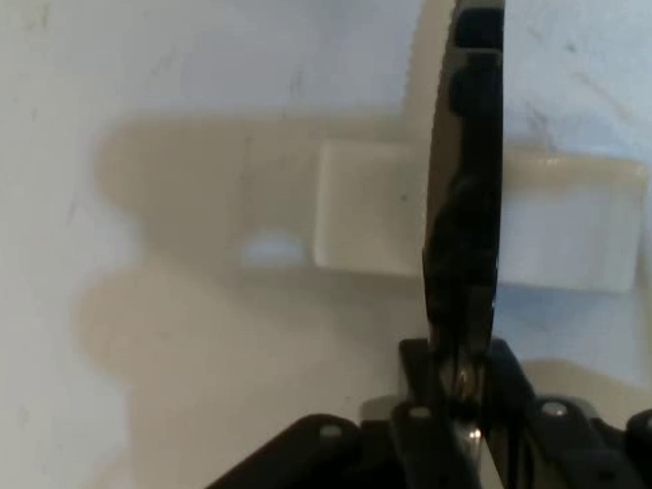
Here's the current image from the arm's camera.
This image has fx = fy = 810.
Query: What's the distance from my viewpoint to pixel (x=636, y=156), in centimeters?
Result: I'd say 19.8 centimeters.
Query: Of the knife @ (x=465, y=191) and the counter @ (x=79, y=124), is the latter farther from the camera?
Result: Yep
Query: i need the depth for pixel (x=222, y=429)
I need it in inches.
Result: Pixel (x=222, y=429) sits about 8.7 inches away.
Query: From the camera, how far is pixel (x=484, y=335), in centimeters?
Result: I'd say 16.2 centimeters.
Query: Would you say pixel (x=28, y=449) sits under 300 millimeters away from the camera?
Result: Yep
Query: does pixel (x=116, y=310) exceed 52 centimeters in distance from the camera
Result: Nope
